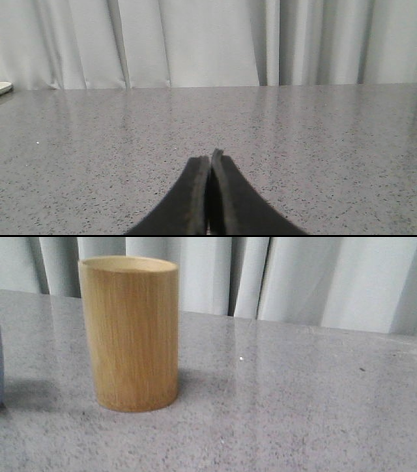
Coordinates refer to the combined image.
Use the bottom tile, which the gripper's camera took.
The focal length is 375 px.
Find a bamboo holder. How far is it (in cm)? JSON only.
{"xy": [129, 333], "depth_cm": 31.2}
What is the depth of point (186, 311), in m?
0.678
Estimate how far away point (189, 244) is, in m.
0.645
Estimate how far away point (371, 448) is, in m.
0.334
